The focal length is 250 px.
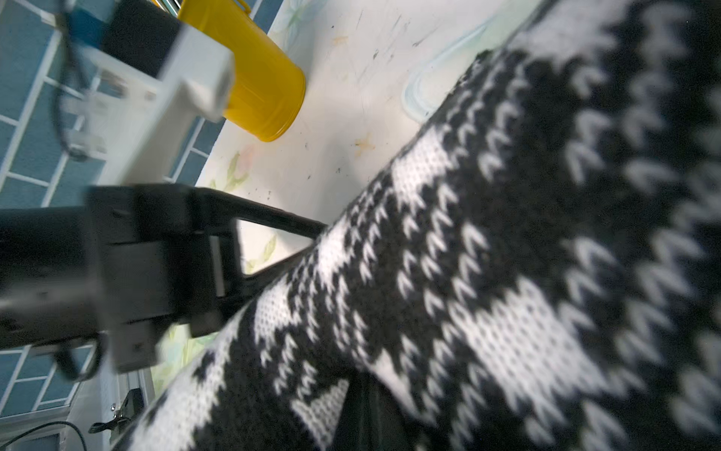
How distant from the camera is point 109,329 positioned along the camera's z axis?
9.0 cm

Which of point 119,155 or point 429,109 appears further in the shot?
point 429,109

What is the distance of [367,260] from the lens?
0.077 m

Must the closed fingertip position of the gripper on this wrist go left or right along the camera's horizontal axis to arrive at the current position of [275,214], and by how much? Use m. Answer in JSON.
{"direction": "left", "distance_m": 0.042}

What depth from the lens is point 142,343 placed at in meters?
0.096

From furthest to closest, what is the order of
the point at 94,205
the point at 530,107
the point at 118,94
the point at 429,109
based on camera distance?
the point at 429,109 > the point at 118,94 > the point at 94,205 > the point at 530,107

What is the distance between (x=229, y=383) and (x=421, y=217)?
3.27 inches

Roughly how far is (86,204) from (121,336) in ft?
0.150

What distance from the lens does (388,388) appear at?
7.3 cm

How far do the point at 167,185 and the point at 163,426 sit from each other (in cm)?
8.1

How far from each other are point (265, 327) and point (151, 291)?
0.149 ft

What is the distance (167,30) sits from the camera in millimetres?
114

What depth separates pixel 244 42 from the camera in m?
0.229

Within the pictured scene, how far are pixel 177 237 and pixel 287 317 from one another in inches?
2.10

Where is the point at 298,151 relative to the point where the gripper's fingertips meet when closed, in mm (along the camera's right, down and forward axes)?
(-65, -127, 169)

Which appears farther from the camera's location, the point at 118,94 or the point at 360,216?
the point at 118,94

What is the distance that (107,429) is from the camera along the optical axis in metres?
0.341

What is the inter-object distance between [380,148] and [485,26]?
0.104 metres

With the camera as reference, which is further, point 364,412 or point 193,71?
point 193,71

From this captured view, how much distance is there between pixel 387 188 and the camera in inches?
3.16

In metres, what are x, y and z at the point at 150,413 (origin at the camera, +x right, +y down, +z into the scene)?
(-0.084, 0.068, 0.101)

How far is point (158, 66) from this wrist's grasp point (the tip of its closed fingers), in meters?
0.149

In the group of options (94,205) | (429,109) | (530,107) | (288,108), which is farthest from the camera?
(288,108)

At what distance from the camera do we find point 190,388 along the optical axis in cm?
9.3

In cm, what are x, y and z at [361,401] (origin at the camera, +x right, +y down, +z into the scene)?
(0.0, 4.6, 7.2)

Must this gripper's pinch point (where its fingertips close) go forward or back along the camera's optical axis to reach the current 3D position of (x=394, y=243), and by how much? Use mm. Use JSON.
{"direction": "back", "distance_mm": 22}

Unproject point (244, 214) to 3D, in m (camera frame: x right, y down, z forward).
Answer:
(-0.054, -0.007, 0.116)
